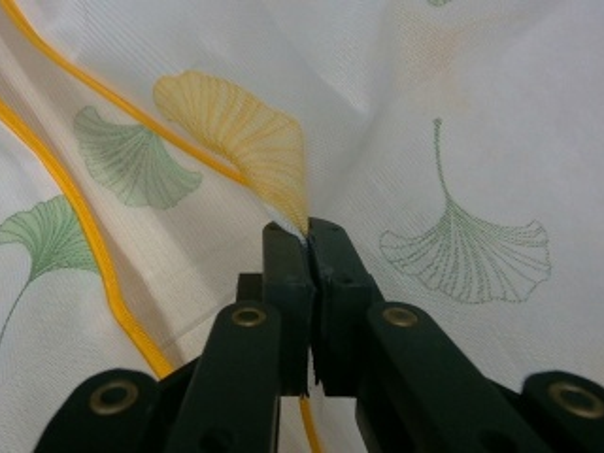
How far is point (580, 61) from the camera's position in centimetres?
17.3

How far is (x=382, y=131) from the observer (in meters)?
0.160

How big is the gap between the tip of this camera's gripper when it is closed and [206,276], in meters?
0.044

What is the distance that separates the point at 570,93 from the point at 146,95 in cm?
16.6

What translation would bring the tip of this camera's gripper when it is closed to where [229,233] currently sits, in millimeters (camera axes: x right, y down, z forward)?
(-24, -4, 32)

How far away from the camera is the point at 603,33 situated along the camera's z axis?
17.7 cm

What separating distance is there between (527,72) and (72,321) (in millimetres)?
196

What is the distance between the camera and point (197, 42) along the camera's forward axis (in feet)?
0.526

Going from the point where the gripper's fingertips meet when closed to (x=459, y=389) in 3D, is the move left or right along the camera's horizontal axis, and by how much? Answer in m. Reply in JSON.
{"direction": "right", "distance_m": 0.023}

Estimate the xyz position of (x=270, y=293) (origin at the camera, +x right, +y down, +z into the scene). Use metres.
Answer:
(-0.006, 0.013, 0.079)

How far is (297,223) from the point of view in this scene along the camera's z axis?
0.369ft

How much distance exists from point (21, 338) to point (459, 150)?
0.564ft

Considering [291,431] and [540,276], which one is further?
[540,276]

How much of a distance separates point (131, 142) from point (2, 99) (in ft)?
0.184

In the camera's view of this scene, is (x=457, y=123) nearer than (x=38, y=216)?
No

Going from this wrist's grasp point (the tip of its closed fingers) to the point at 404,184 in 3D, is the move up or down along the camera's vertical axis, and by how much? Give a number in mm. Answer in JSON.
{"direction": "up", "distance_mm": 22}

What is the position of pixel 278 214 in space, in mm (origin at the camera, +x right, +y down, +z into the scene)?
(-7, -4, 121)

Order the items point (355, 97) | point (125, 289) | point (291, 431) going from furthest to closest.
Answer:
point (355, 97)
point (125, 289)
point (291, 431)

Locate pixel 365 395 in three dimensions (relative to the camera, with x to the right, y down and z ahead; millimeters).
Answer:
(11, 31, 75)

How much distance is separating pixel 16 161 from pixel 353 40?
141 mm

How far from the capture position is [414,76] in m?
0.167

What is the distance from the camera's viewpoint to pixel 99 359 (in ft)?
0.434

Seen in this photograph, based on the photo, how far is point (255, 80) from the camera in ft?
0.530

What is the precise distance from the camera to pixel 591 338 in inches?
5.81

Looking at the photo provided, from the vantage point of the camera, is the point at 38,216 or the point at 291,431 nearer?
the point at 291,431

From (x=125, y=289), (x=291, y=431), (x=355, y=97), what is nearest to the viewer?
(x=291, y=431)

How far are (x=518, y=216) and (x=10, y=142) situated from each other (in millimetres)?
192
